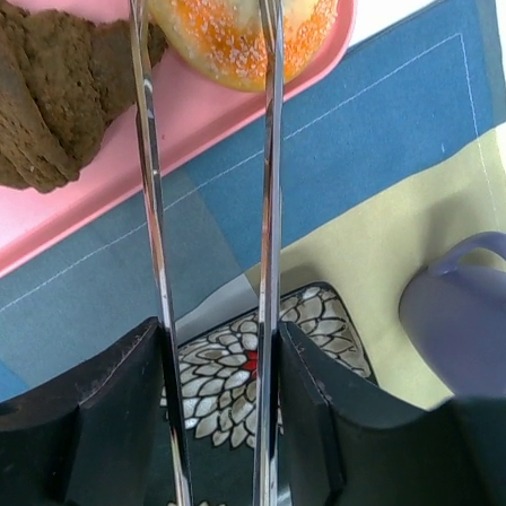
Would you say the claw sits to the left of the dark pastry @ (7, 99)? True or false?
false

Please indicate whether the robot's gripper is to the left or right of the pink tray @ (29, 224) in the image.
right

Does the bread @ (215, 32) need to move down or up in the image so that it reaches the pink tray @ (29, 224)?
down

To get the bread @ (215, 32) over to the dark pastry @ (7, 99), would it have to go right or left in the image?
left

Along the gripper's pointing axis, does a displacement of 20 centimeters bring the fingertips beyond the plane level with the pink tray @ (29, 224)? True or false?
true

Compared with the dark pastry @ (7, 99), is the pink tray @ (29, 224) down or up in the picture?
down

